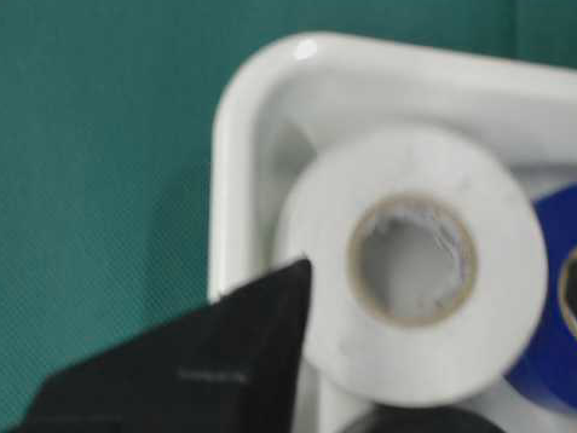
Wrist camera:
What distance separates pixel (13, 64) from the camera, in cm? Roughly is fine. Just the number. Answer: 23
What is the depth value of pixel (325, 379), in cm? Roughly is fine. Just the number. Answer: 24
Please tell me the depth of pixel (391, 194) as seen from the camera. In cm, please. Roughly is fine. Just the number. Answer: 22
